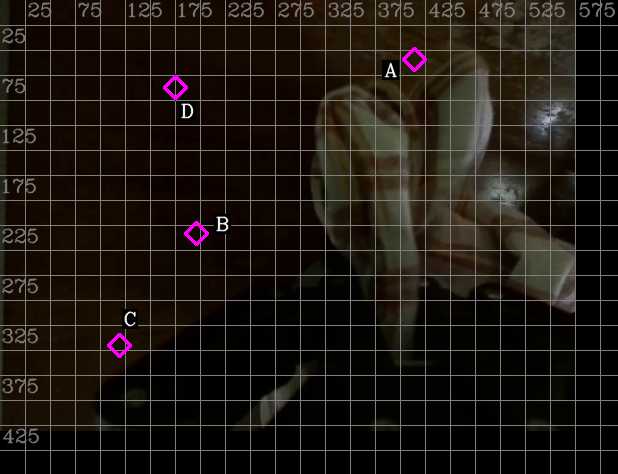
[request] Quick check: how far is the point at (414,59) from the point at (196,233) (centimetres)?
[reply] 15.6
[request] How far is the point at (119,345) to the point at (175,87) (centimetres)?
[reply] 15.2
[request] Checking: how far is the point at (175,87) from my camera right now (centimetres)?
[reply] 19.5
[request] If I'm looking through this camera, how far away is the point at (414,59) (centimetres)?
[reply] 25.1
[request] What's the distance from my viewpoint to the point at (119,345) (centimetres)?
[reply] 25.2
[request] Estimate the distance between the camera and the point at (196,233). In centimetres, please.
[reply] 23.9
